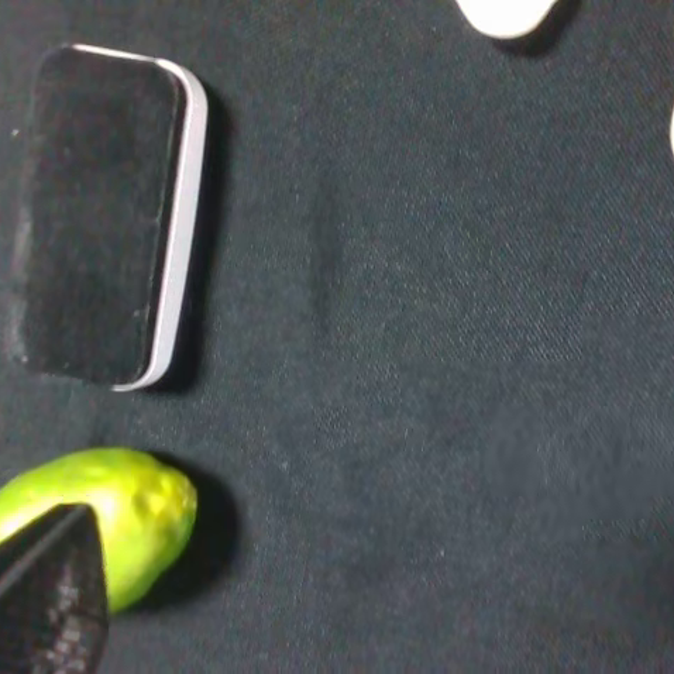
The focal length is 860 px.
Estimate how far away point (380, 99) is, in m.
0.34
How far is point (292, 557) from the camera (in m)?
0.37
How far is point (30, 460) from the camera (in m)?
0.37
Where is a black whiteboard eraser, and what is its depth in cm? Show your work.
Location: (105, 233)
Opposite edges: (89, 381), (126, 52)
Size in the image = √((126 − 89)² + (381 − 52)²) = 331 px
Physical size ≈ 12.4 cm
Depth = focal length × physical size / size in the image = 860 × 12.4 / 331 = 32.2 cm
